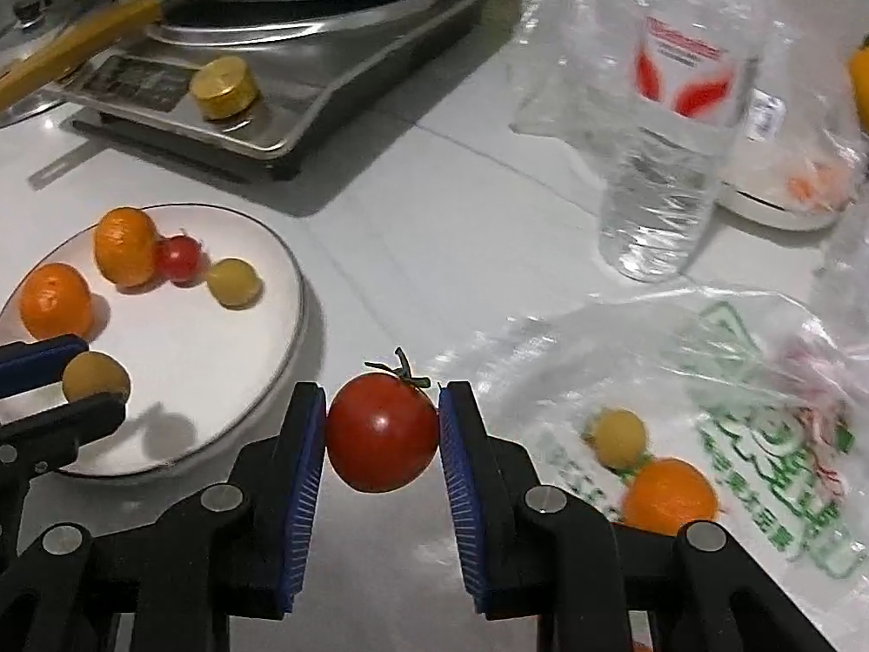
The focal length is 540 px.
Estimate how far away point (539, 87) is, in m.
0.388
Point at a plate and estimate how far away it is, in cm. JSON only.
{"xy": [258, 349], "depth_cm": 25.5}
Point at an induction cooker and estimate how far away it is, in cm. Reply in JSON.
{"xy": [302, 97], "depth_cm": 31.2}
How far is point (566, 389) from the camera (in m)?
0.226
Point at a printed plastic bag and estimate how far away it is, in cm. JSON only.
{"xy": [763, 453], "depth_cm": 20.2}
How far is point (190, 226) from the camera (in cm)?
30.3
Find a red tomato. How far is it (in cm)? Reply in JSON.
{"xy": [380, 432], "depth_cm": 11.1}
